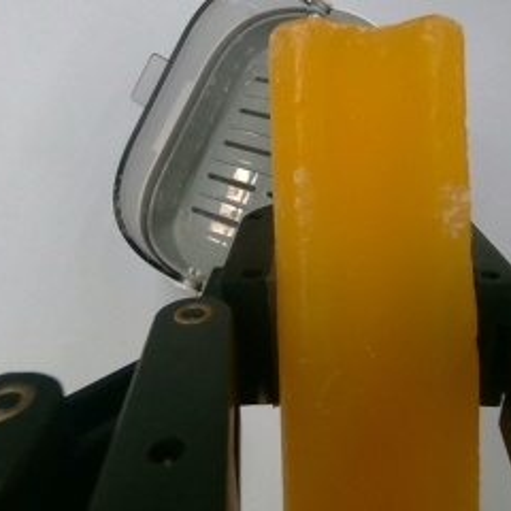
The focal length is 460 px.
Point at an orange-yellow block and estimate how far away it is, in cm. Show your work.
Location: (373, 209)
Edges: (278, 268), (470, 262)
Size in pixels = sqrt((470 - 278)**2 + (268 - 262)**2) = 192 px
Real size ~ 3.2 cm
Distance from the camera = focal length * real size / size in pixels = 460 * 3.2 / 192 = 7.7 cm
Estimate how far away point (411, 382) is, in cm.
7.6
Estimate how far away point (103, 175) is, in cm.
23.5
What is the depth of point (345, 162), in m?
0.08
